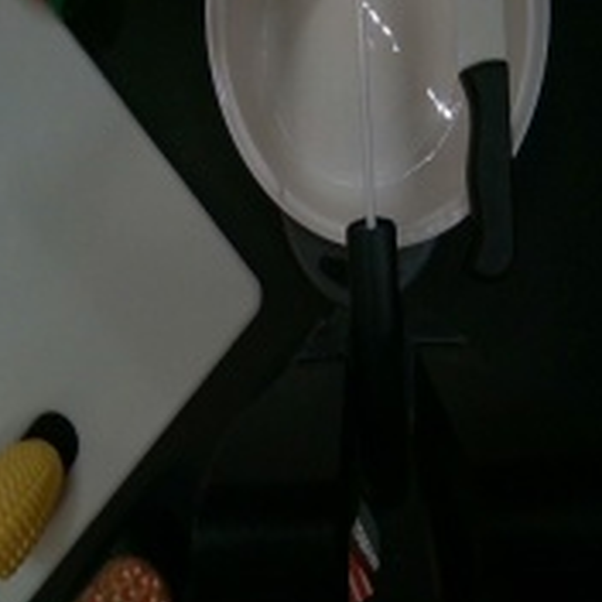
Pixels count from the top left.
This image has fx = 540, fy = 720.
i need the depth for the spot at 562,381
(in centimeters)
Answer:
23.8 centimeters
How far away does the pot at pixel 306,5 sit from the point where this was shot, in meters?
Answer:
0.207 meters
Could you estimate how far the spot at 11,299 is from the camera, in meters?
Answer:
0.243 meters
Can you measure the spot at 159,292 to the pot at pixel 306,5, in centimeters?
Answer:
10.9 centimeters
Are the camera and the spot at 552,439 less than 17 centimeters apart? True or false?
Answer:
true
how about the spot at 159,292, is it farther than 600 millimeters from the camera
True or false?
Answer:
false
